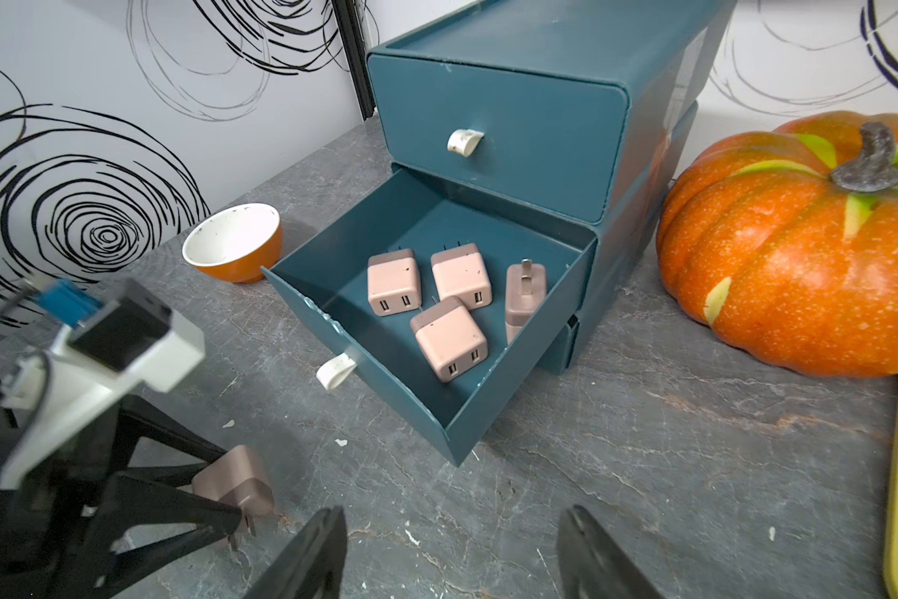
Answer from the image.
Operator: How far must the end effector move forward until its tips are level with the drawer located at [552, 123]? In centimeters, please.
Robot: Around 16cm
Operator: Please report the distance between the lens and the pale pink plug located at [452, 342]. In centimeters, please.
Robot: Around 24cm
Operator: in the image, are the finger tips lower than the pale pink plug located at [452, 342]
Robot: Yes
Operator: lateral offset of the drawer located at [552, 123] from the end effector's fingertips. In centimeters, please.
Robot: 5cm right
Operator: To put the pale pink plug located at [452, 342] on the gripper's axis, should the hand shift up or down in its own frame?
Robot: Down
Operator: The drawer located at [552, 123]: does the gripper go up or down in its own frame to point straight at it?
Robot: Up
